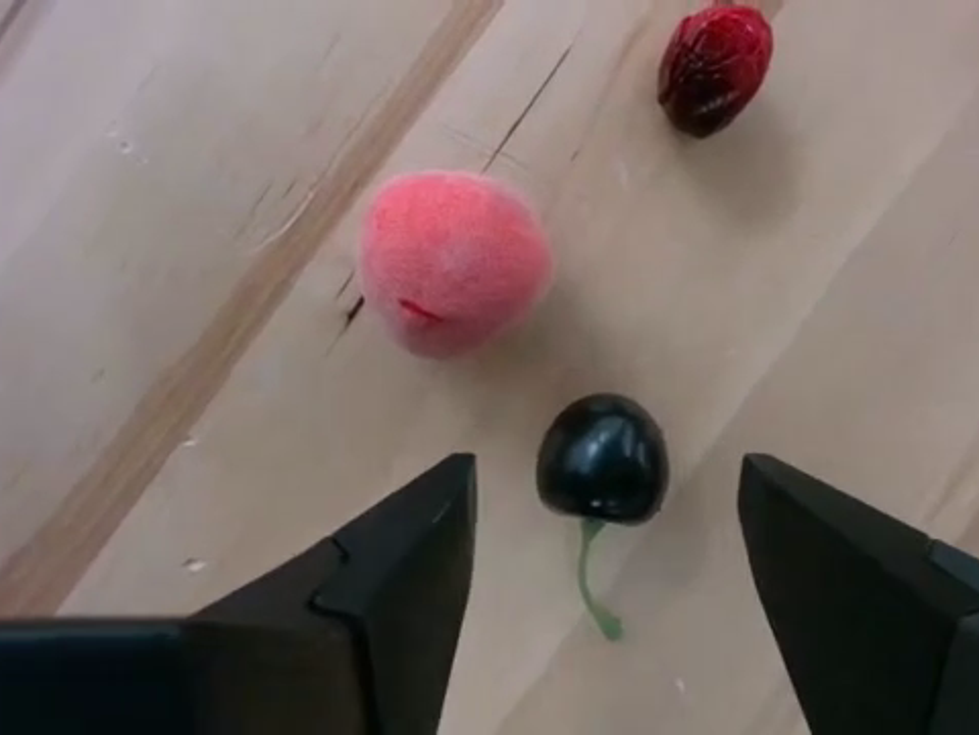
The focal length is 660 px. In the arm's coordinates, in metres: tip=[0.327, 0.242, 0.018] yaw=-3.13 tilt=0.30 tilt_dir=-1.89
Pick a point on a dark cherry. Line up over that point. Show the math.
Dark cherry: at (600, 458)
Going straight down, the gripper lands at: (611, 475)
Error right in the picture ≈ -0.001 m
Error up in the picture ≈ 0.003 m
Picture right, in the arm's axes = (cos(yaw), sin(yaw)) = (cos(-3.13), sin(-3.13)) = (-1.000, -0.012)
Picture up, in the arm's axes = (-sin(yaw), cos(yaw)) = (0.012, -1.000)
Move = error right · picture right + error up · picture up = -0.001 · (-1.000, -0.012) + 0.003 · (0.012, -1.000) = (0.001, -0.003) m
Target = tip + move = (0.327, 0.242) + (0.001, -0.003) = (0.328, 0.239) m
Distance to move = √(0.001² + (-0.003)²) = 0.003 m
Lined up to begin with (within 0.02 m)? 0.003 < 0.02, so yes
